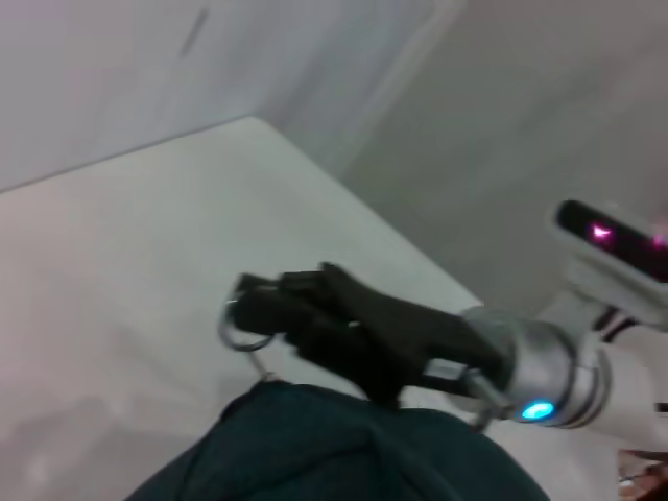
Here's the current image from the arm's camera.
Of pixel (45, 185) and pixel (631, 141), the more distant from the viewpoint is pixel (631, 141).
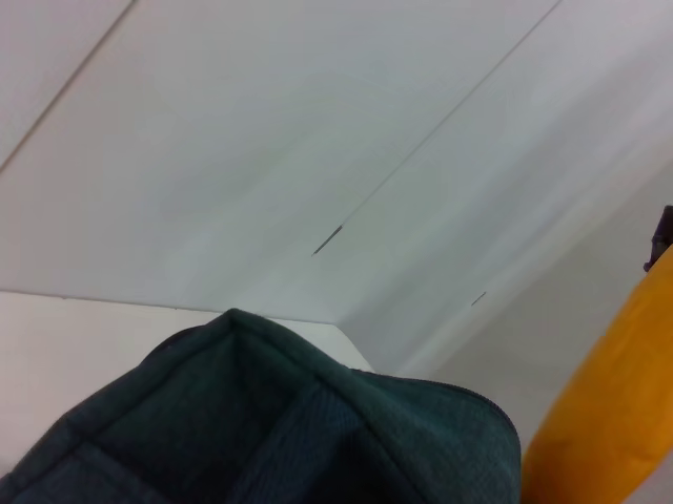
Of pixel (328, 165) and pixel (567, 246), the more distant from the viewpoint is pixel (567, 246).
